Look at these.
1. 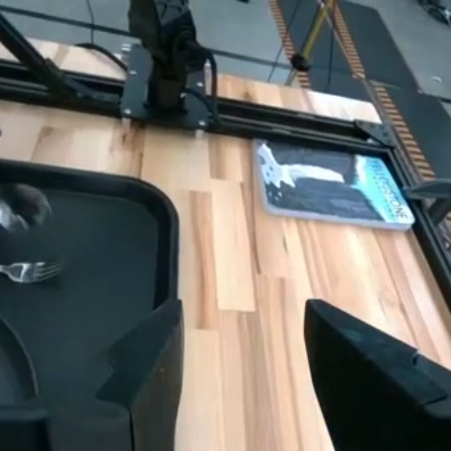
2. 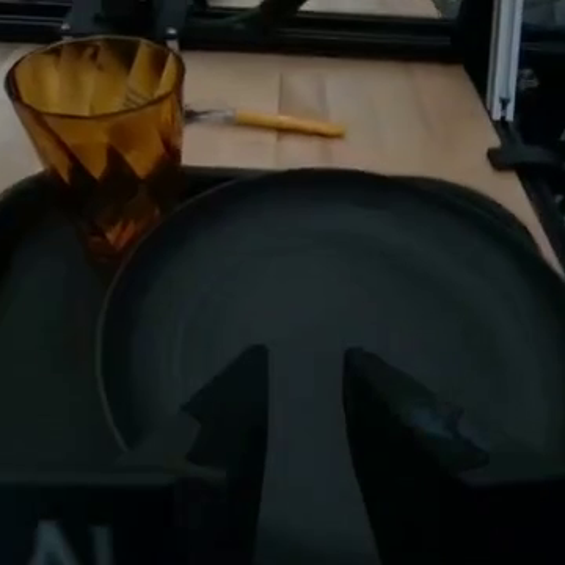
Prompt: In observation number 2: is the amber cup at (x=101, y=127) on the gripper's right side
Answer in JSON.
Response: {"answer": false}

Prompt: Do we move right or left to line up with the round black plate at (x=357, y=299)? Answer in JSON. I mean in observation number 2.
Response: {"answer": "right"}

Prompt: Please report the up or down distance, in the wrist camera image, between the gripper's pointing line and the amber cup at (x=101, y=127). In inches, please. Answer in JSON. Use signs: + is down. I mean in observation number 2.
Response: {"down_in": -1.8}

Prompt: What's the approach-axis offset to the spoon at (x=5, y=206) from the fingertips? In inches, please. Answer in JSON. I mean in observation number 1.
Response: {"answer_in": 13.4}

